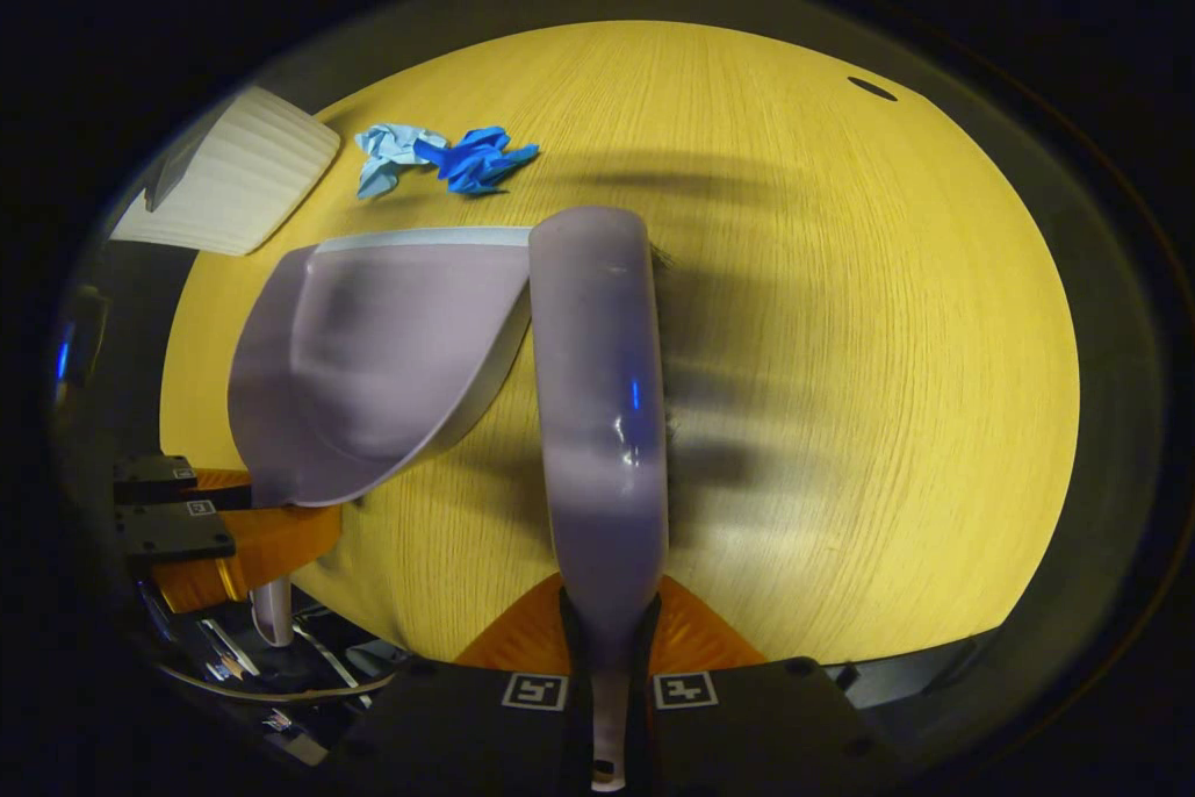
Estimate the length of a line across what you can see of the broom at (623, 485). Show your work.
True size ~ 3.4 cm
Edge pixels: (547, 491), (666, 482)
Size in pixels = sqrt((666 - 547)**2 + (491 - 482)**2) = 119 px
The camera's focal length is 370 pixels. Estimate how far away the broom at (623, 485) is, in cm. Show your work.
Distance from the camera = focal length * true size / size in pixels = 370 * 3.4 / 119 = 10.6 cm
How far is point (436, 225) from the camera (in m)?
0.174
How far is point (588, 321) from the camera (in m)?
0.095
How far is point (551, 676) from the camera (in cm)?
6.9
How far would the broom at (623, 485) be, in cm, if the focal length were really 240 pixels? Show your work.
Distance from the camera = focal length * true size / size in pixels = 240 * 3.4 / 119 = 6.9 cm
